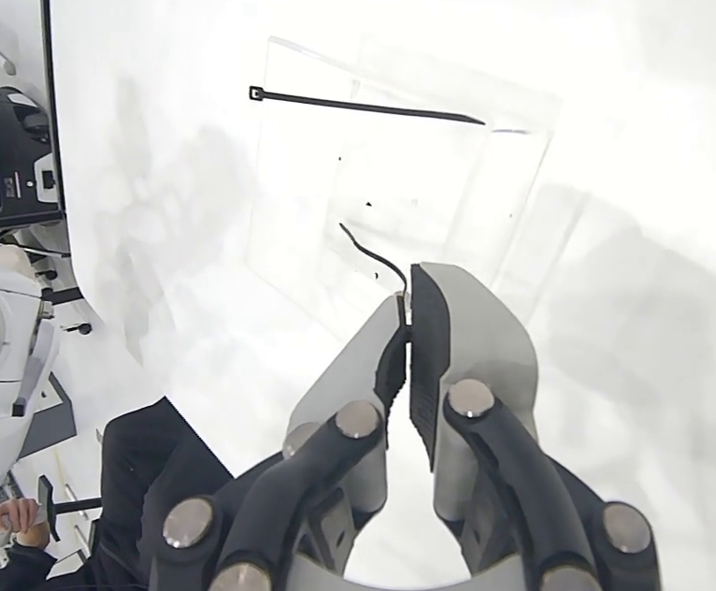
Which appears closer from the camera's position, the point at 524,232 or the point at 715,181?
the point at 715,181

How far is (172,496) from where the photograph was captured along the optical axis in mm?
1040

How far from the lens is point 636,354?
0.14m

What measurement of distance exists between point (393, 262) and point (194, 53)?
17.4cm

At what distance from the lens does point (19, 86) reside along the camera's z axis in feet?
7.31

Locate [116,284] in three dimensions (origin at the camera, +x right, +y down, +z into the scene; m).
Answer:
(-0.221, -0.010, 0.443)

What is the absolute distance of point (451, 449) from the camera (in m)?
0.08

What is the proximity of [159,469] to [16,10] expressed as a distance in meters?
2.20

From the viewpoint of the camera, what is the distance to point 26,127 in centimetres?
191.1

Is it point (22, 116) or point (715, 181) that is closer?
point (715, 181)

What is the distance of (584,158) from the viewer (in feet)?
0.43

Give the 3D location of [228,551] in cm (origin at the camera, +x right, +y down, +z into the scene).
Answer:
(-1.8, 3.5, 6.7)

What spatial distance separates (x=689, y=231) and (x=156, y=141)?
0.32 metres

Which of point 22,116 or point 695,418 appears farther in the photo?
point 22,116

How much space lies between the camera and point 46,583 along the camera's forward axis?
1200mm

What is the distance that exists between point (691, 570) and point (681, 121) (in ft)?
0.50

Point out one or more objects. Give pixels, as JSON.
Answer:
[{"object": "clear tray", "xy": [513, 188]}]

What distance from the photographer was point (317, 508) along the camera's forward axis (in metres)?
0.08
